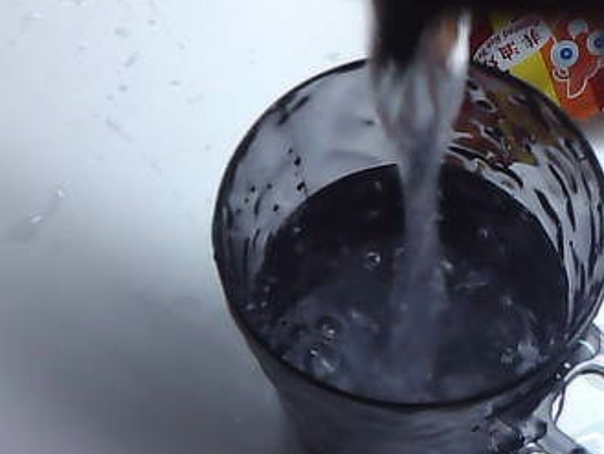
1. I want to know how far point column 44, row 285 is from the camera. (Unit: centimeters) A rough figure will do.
27 cm, roughly.
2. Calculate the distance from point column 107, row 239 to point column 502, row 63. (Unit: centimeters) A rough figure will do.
Looks like 14 cm.
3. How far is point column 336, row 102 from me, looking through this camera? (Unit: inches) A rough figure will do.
Approximately 7 in.
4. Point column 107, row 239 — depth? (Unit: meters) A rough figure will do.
Close to 0.27 m.
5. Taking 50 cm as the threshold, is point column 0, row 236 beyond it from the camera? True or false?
false
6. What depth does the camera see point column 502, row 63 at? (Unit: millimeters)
It's roughly 263 mm from the lens.
